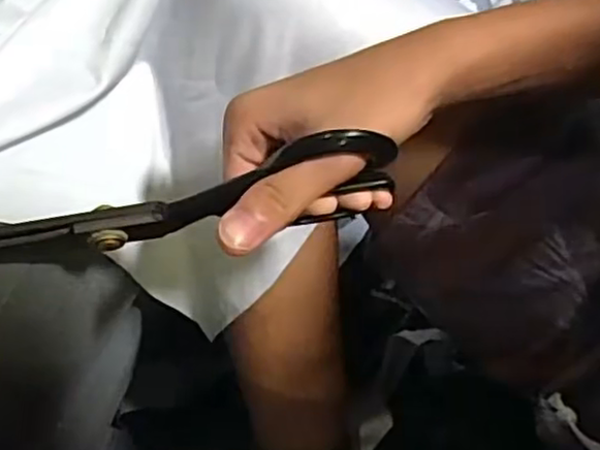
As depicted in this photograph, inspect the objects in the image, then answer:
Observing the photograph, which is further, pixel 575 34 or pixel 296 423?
pixel 296 423

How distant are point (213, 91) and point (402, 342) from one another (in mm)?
390

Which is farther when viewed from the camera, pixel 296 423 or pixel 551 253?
pixel 296 423

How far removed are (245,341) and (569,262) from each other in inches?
7.69

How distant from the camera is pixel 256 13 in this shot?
13.92 inches

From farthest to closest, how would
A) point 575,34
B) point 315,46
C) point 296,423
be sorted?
point 296,423 > point 315,46 > point 575,34

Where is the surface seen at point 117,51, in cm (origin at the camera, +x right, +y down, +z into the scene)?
(-9.4, -8.9, 34.2)

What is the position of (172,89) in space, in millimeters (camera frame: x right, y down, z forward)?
(-74, -78, 392)

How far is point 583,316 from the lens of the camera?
0.408m

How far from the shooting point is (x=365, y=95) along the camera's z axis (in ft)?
0.971

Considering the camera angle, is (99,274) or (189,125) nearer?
(99,274)

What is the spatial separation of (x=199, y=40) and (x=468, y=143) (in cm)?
15.6

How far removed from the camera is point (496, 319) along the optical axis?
0.451 metres

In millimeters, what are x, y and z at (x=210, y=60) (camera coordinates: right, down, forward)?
(-50, -91, 376)

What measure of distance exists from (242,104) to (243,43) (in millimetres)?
68

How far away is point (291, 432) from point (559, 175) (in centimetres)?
22.9

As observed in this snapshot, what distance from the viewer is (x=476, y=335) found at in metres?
0.463

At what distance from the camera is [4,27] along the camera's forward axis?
0.354 meters

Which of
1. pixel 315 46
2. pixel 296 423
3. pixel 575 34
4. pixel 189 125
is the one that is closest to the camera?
pixel 575 34

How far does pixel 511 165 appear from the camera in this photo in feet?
1.303

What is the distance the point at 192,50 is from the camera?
1.233ft

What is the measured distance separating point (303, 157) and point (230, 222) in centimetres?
3.9

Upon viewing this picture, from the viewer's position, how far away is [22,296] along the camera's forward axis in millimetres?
318
